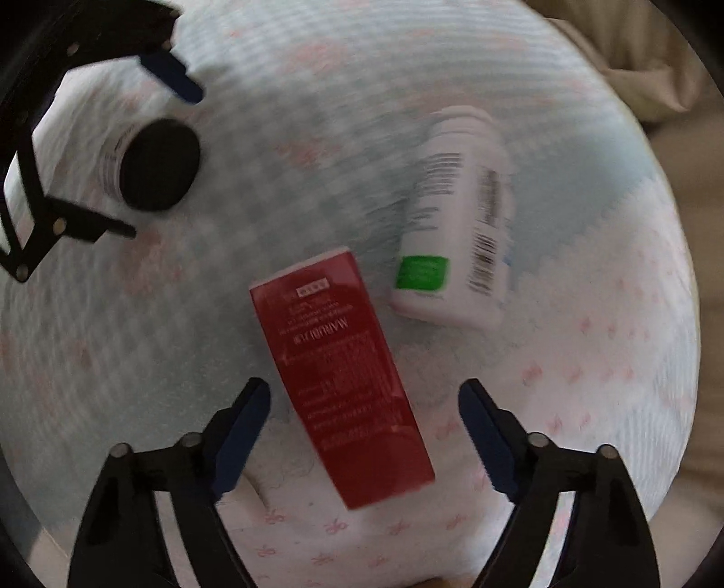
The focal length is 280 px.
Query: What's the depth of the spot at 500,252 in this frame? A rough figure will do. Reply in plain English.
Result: The spot at 500,252 sits about 102 mm away.
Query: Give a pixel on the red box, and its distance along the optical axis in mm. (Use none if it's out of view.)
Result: 340,375, 99 mm
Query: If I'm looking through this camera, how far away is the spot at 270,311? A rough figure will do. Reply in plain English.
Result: Around 97 mm.
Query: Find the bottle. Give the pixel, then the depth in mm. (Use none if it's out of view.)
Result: 457,225, 98 mm
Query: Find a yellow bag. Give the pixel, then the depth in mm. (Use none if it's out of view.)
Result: none
